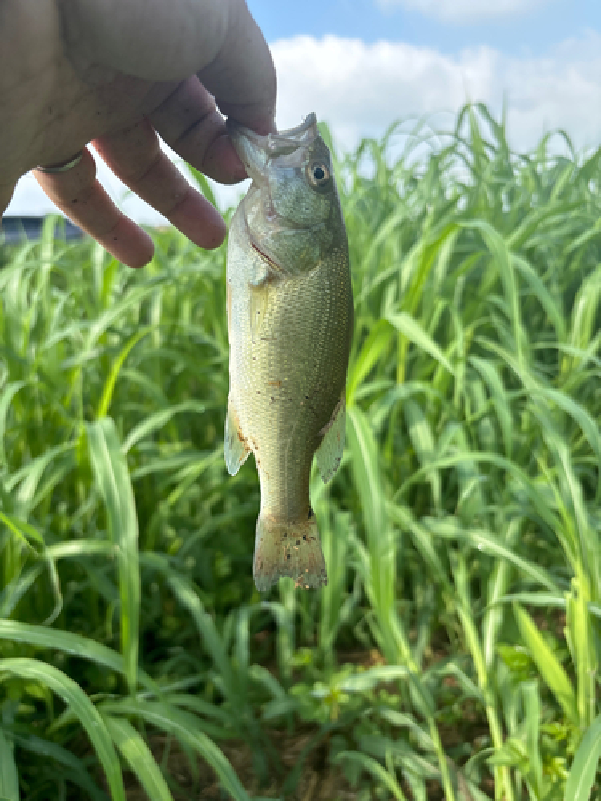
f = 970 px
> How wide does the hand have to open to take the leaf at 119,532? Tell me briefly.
Somewhere near 2.1 cm.
